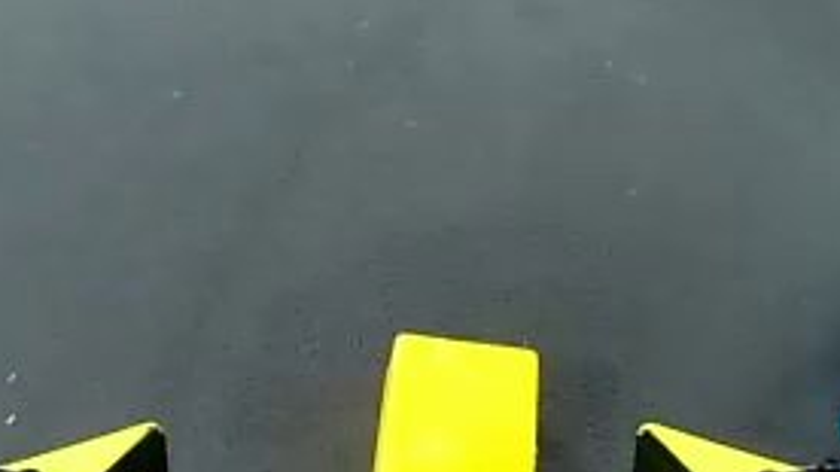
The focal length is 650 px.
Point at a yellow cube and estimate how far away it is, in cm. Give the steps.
Location: (461, 400)
Endpoints: (383, 416), (534, 435)
Apparent size = sqrt((534 - 383)**2 + (435 - 416)**2) = 152 px
True size ~ 3.0 cm
Distance = focal length * true size / apparent size = 650 * 3.0 / 152 = 12.8 cm
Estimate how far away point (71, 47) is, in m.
0.206
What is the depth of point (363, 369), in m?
0.155
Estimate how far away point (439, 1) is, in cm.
24.2
